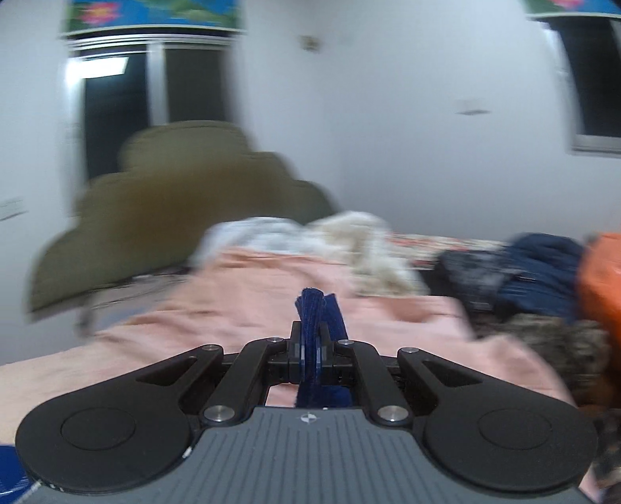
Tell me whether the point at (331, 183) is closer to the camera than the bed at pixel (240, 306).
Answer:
No
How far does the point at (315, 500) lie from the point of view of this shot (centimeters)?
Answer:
3.4 cm
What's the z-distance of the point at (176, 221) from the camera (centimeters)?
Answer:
148.6 cm
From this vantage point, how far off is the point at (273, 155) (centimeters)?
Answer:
187.3 cm
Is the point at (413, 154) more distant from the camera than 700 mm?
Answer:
Yes
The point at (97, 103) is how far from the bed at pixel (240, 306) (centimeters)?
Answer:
153.8 cm
